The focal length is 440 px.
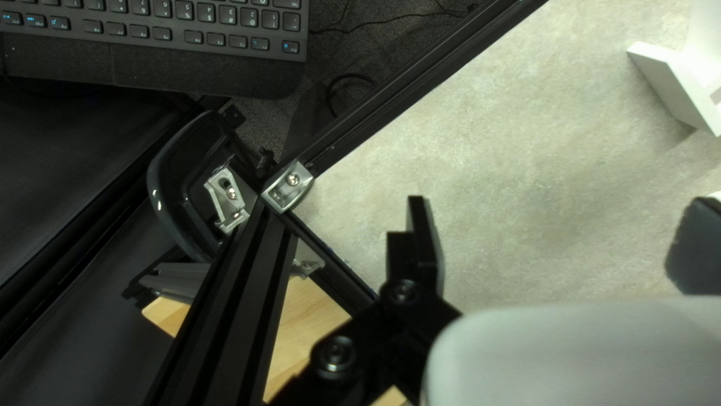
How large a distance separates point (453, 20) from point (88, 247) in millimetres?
939

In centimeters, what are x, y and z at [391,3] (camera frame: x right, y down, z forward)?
(7.8, -49.3, 108.8)

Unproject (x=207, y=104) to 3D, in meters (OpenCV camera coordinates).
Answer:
(-0.417, -0.269, 1.215)

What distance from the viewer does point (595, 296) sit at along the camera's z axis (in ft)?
1.210

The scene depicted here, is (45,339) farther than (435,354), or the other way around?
(45,339)

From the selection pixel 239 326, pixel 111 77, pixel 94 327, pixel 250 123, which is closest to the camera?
pixel 239 326

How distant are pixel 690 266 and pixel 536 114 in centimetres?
17.3

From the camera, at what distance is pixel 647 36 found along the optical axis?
0.889 ft

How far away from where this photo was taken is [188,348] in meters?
0.178

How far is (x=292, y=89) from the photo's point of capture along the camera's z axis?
451 millimetres

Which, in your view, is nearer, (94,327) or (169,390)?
(169,390)

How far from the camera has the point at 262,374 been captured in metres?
0.203

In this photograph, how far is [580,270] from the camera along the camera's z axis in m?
0.356

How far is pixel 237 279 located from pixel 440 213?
15.9 centimetres

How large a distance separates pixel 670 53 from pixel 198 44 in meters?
0.375

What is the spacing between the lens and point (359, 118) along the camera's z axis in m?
0.296

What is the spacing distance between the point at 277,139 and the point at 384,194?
0.995 metres

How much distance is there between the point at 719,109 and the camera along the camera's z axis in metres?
0.261

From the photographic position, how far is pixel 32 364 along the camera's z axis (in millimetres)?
479

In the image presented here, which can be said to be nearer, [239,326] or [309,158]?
[239,326]

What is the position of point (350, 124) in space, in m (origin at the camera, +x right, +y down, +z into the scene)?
(-0.007, -0.053, 0.297)

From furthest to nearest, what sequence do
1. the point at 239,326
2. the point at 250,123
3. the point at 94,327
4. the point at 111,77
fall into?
the point at 250,123
the point at 94,327
the point at 111,77
the point at 239,326
